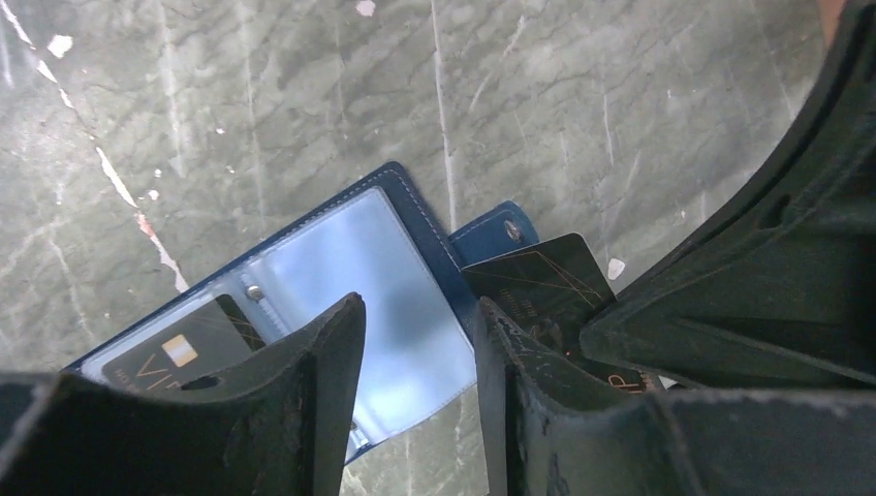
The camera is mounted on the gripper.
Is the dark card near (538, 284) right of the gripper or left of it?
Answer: I'm going with right.
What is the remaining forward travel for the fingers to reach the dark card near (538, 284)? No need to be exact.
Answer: About 0.01 meters.
